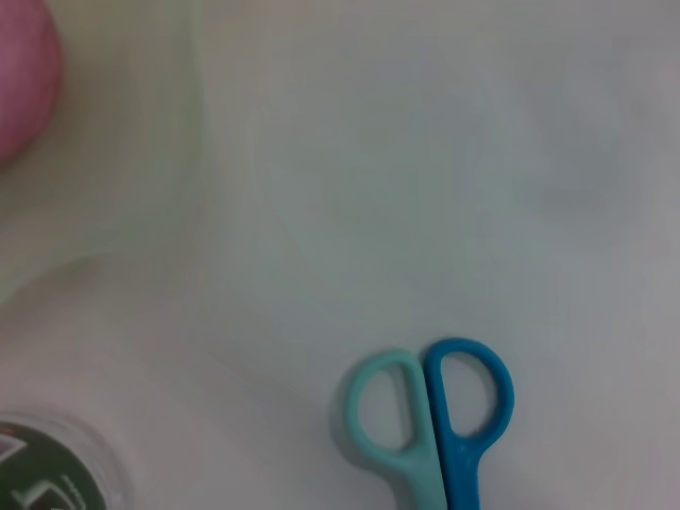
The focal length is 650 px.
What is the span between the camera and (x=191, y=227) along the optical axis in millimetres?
201

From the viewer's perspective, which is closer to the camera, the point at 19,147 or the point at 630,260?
the point at 19,147

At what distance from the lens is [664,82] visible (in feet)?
0.734

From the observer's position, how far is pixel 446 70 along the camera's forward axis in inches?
8.44

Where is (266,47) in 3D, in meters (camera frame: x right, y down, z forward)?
(-0.021, -0.067, 0.208)

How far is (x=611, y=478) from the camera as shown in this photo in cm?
21.0

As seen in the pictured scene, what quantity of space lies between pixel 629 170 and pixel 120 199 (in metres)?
0.166

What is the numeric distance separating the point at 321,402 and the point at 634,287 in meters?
0.110

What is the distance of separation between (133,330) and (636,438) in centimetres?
16.4

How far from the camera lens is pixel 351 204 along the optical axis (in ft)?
0.680

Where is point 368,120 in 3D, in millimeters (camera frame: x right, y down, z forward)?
(11, -44, 210)

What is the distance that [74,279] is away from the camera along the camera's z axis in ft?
0.641

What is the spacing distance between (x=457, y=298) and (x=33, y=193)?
0.134 metres

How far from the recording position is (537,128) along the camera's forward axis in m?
0.217

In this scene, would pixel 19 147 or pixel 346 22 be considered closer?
pixel 19 147

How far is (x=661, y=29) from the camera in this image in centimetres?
22.5

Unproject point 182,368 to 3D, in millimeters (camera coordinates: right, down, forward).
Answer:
(-46, 34, 197)

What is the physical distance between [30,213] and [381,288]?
109mm

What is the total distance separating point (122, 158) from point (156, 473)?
0.095 m

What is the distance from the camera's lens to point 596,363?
212 mm
